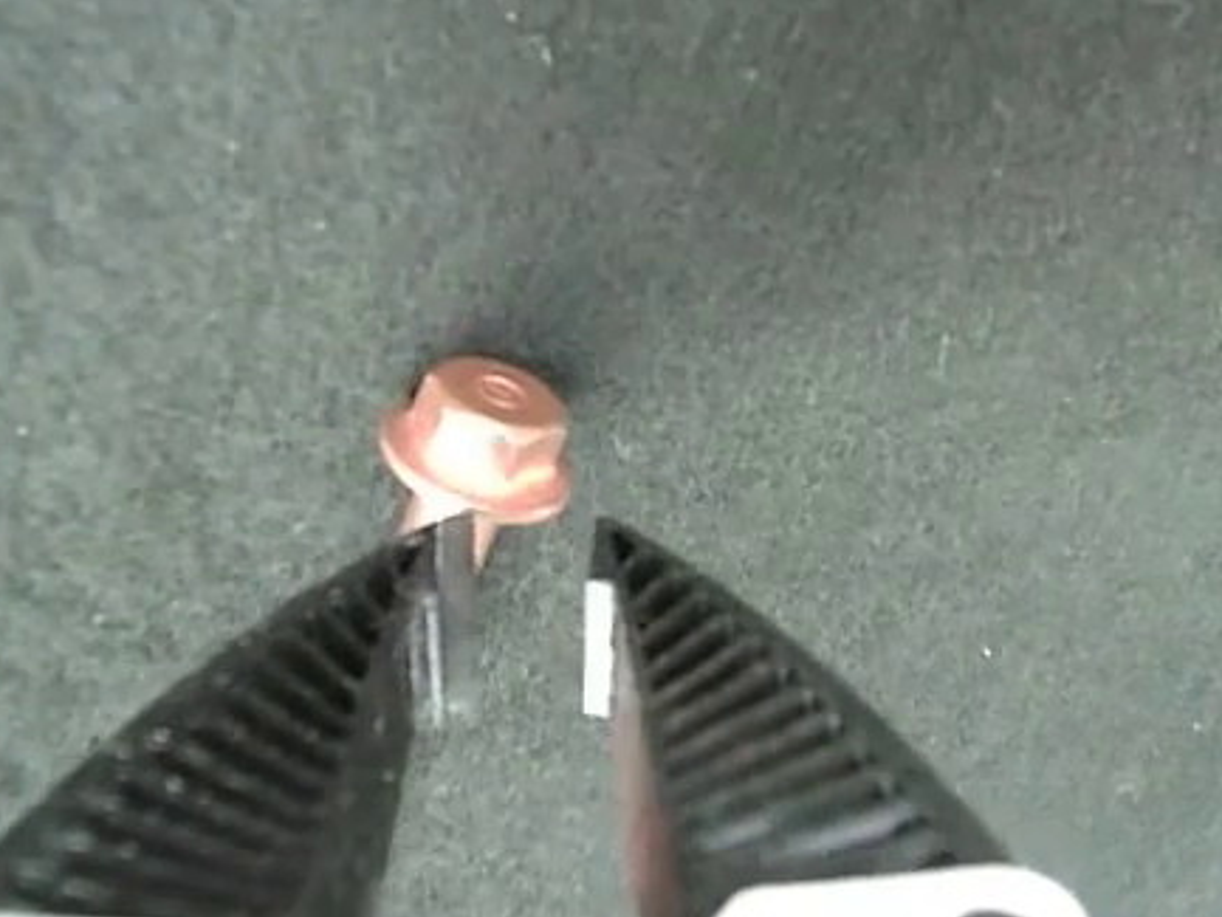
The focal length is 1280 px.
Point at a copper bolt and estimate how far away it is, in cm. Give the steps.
Location: (475, 444)
Endpoints: (382, 454), (568, 454)
Span in the image = 568 − 382 = 186 px
Real span ≈ 2.0 cm
Distance = focal length × real span ÷ span in the image = 1280 × 2.0 ÷ 186 = 13.8 cm
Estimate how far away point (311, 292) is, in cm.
13.4
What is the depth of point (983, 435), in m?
0.172
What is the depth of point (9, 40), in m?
0.113
